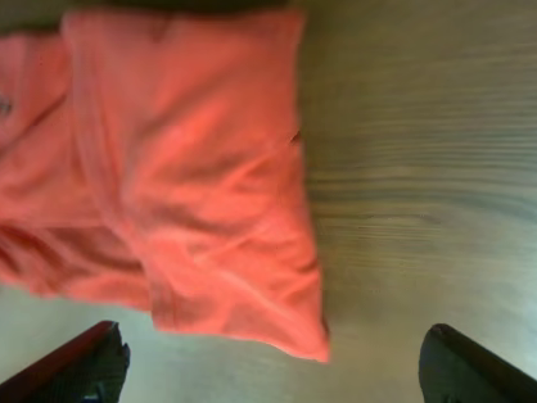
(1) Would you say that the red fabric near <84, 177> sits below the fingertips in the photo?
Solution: No.
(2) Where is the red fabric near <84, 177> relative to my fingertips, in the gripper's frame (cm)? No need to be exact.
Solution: Move 11 centimeters to the left, 2 centimeters down and 15 centimeters forward.
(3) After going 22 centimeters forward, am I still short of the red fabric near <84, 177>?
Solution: no
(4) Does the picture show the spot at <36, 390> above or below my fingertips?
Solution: The spot at <36, 390> appears below the fingertips in the picture.
